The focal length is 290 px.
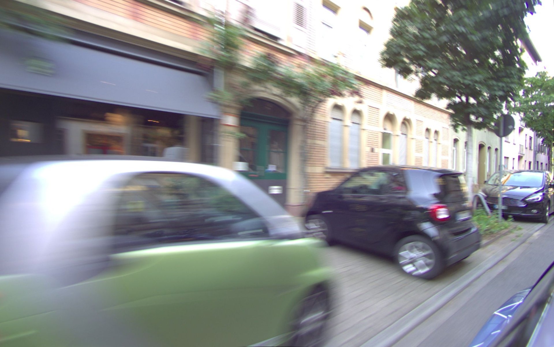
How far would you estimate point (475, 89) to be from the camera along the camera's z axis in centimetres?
689

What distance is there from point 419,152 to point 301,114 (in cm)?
830

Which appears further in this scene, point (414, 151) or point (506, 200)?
point (414, 151)

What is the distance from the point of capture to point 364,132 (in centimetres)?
1080

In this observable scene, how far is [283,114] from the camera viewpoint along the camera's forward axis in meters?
8.82

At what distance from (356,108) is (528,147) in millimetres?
31817

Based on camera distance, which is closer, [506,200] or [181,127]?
[181,127]

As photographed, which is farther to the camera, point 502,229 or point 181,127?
point 502,229

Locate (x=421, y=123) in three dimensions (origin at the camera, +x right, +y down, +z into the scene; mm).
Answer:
(7225, -2179, 13907)

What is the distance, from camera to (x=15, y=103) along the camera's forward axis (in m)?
5.00

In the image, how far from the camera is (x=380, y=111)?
37.5ft

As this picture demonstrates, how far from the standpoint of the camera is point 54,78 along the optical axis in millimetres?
4210

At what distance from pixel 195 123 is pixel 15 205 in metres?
5.37

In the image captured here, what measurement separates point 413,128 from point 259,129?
29.5 feet

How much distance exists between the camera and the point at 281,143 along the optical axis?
8899mm

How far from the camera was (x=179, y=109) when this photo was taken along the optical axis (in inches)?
204

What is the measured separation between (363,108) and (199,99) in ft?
22.8

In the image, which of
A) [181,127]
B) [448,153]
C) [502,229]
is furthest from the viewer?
[448,153]

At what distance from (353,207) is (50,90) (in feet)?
15.6

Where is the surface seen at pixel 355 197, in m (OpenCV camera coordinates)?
(1.37, 0.43, 4.78)

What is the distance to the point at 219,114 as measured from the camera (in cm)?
575

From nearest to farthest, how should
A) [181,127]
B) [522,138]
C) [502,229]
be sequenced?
[181,127] < [502,229] < [522,138]

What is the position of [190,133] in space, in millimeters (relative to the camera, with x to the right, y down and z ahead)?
(-1840, -788, 6345)
